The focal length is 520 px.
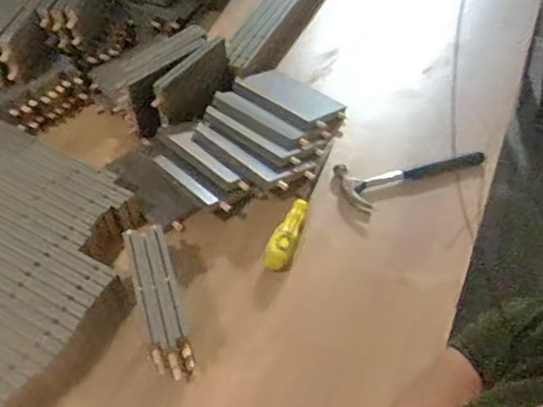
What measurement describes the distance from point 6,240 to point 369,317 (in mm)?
460

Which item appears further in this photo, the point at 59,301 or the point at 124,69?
the point at 124,69

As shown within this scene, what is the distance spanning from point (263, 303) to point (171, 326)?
0.146 m

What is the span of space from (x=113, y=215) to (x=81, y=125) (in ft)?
0.945

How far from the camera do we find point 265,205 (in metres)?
0.752

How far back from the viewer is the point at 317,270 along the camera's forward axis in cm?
69.8

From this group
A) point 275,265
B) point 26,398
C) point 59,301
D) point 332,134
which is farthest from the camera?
point 332,134

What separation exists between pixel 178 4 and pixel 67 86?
28.2 centimetres

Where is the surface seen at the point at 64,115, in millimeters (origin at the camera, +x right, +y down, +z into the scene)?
(-337, -143, 852)

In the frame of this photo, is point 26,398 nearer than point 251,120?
Yes

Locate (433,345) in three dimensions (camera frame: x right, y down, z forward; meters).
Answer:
(0.197, 0.172, 0.637)

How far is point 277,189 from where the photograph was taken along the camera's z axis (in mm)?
747

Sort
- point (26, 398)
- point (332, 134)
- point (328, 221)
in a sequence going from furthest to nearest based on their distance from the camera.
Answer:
point (332, 134), point (328, 221), point (26, 398)

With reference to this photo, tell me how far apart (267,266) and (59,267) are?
0.250 metres

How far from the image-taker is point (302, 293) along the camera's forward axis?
2.238 ft

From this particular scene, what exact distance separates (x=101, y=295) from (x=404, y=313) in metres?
0.369

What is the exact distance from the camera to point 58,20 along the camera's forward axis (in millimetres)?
823

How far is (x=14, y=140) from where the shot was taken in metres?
0.746

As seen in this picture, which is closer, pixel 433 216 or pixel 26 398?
pixel 26 398

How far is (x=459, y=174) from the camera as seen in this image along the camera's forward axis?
0.770 metres

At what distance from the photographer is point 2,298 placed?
1.944 ft

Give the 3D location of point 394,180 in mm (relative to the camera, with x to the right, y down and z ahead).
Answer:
(180, -33, 767)

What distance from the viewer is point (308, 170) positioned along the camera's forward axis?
0.769m
